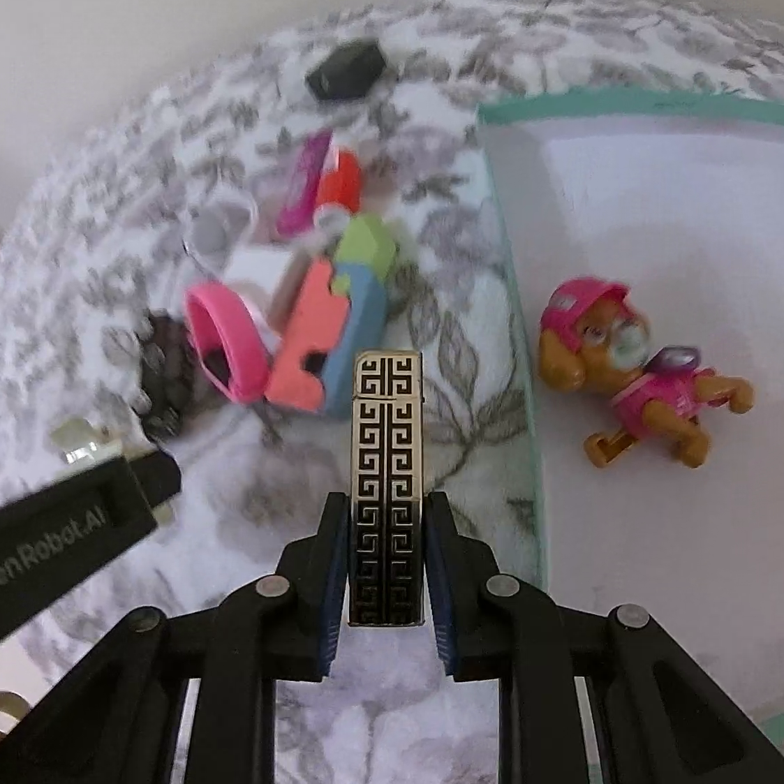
Sliding the camera sideways to centre the toy dog, which way should it move, right or left? Answer: right
Starting at the toy dog in the picture, which horizontal direction leads toward the slim gold-and-black patterned lighter, right or left? Answer: left
